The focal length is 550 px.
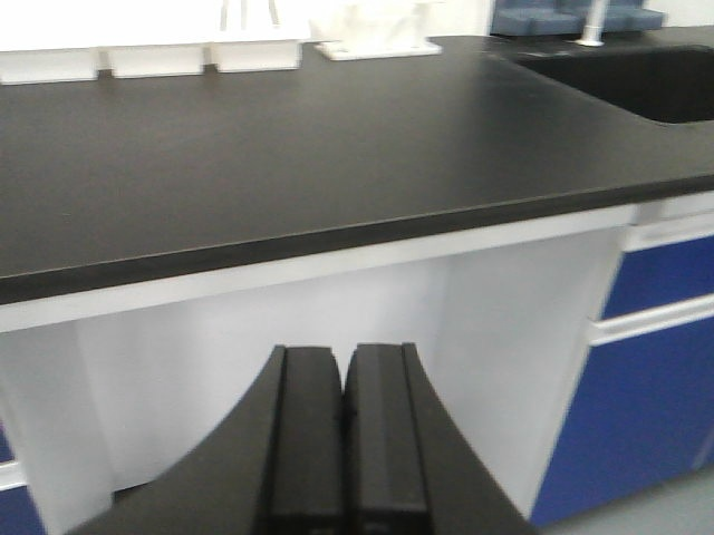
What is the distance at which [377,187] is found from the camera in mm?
532

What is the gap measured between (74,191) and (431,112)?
45.5 cm

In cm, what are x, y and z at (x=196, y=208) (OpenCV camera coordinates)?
(-12.8, -3.0, 48.4)

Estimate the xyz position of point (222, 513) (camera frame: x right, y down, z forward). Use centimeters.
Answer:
(-1.5, 3.3, 6.7)

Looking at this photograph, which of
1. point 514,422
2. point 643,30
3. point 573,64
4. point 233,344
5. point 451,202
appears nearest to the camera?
point 451,202

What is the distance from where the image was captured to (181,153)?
0.591 m

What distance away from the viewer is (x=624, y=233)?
2.027 feet

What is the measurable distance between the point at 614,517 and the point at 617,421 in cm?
31.5

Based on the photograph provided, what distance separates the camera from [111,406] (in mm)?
919

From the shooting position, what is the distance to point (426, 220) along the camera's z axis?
0.485 m

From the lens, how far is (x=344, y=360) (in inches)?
42.33

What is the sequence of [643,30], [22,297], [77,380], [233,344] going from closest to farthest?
[22,297], [77,380], [233,344], [643,30]

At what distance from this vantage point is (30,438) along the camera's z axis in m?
0.573

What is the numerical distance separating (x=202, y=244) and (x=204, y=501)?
37.8 cm

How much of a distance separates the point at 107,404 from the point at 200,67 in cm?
56.9

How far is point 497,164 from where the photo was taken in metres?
0.592

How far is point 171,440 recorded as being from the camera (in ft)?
3.444

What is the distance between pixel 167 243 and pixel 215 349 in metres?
0.581

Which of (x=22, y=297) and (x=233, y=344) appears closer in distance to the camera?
(x=22, y=297)

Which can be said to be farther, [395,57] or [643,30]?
[643,30]

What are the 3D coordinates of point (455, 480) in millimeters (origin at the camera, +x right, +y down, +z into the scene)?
(16, 34, 78)

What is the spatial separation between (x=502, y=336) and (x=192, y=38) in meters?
0.663

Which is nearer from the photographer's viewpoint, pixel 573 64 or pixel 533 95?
pixel 533 95
